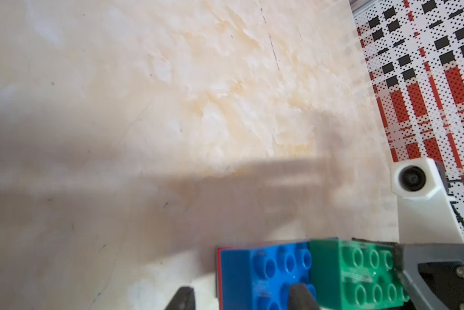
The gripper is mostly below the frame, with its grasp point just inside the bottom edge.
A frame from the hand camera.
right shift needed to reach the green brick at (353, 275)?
yes

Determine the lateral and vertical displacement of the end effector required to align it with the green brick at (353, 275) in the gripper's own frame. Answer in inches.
It's 2.3 inches right and 1.0 inches down in the gripper's frame.

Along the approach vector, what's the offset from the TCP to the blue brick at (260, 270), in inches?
I'd say 0.6 inches.

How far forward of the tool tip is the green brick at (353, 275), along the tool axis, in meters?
Looks like 0.030 meters.

